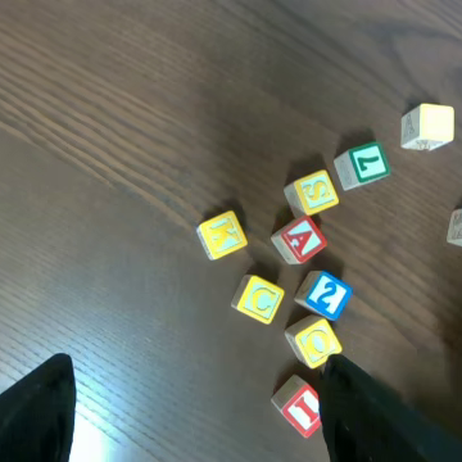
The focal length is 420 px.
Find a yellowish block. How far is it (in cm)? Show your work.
Location: (312, 338)
Endpoints: (294, 352), (331, 330)
Size in pixels = √((331 − 294)² + (352 − 330)²) = 43 px
Real size ≈ 3.4 cm
Distance = focal length × real size / size in pixels = 420 × 3.4 / 43 = 33.2 cm
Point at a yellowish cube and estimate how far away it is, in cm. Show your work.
Location: (312, 196)
Endpoints: (290, 203), (332, 185)
Size in pixels = √((332 − 290)² + (203 − 185)²) = 46 px
Real size ≈ 3.7 cm
Distance = focal length × real size / size in pixels = 420 × 3.7 / 46 = 33.8 cm
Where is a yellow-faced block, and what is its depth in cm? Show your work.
Location: (221, 235)
Endpoints: (203, 244), (240, 227)
Size in pixels = √((240 − 203)² + (244 − 227)²) = 41 px
Real size ≈ 3.3 cm
Distance = focal length × real size / size in pixels = 420 × 3.3 / 41 = 33.8 cm
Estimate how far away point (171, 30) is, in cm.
37.4
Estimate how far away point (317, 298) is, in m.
0.33
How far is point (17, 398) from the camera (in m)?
0.07
